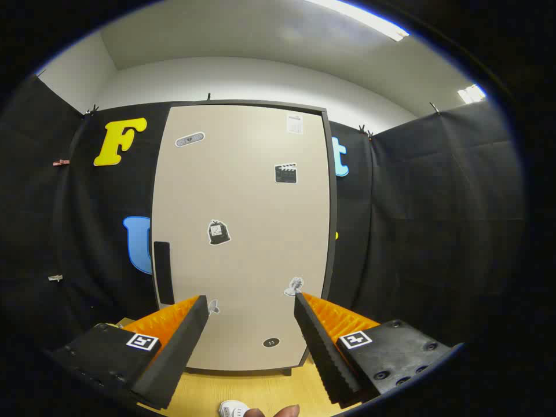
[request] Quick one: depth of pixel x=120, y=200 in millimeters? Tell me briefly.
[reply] Its depth is about 616 millimetres.
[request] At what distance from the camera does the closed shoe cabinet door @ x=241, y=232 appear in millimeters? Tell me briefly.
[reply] 338 millimetres from the camera.
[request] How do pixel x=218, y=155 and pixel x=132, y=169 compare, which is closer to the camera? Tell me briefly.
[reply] I'd say pixel x=218, y=155.
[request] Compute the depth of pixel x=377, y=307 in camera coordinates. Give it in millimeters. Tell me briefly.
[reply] The depth is 817 millimetres.
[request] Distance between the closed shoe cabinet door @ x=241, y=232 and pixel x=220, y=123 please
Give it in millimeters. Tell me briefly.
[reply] 257 millimetres or so.
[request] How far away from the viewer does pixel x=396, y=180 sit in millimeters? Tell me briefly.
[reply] Approximately 871 millimetres.
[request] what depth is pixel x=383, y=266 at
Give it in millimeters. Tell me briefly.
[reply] Pixel x=383, y=266 sits about 873 millimetres away.
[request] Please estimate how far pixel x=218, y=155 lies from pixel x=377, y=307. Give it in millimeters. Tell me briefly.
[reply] approx 1113 millimetres
